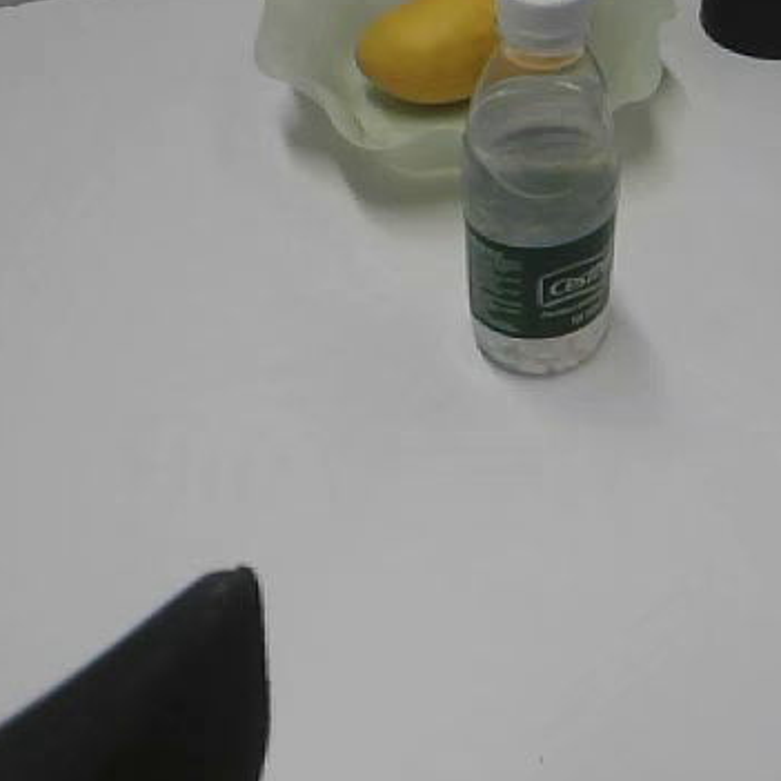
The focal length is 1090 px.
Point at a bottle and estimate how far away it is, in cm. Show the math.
Pixel: (539, 196)
Endpoints: (463, 164), (617, 164)
Size in the image = 617 - 463 = 154 px
True size ≈ 5.3 cm
Depth = focal length · true size / size in the image = 1090 · 5.3 / 154 = 37.5 cm
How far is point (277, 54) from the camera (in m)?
0.528
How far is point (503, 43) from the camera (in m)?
0.352
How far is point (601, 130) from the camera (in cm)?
37.3
